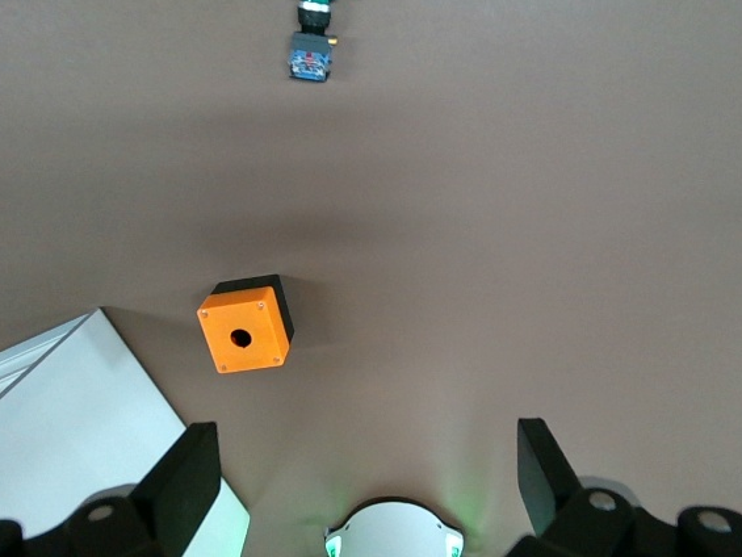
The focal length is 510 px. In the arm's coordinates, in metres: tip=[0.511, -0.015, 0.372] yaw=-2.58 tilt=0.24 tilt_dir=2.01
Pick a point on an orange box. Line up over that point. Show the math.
Orange box: at (246, 319)
Where the gripper would land: (398, 172)
Gap right in the image ≈ -0.152 m
Gap up in the image ≈ -0.136 m
Image right, in the arm's axes = (cos(yaw), sin(yaw)) = (cos(-2.58), sin(-2.58)) = (-0.846, -0.533)
Image up, in the arm's axes = (-sin(yaw), cos(yaw)) = (0.533, -0.846)
Move = gap right × image right + gap up × image up = -0.152 × (-0.846, -0.533) + (-0.136) × (0.533, -0.846) = (0.056, 0.196) m
Target = tip + move = (0.511, -0.015) + (0.056, 0.196) = (0.567, 0.181) m
Length of the move = √(0.056² + 0.196²) = 0.204 m
Lined up already (within 0.02 m)? 0.204 ≥ 0.02, so no
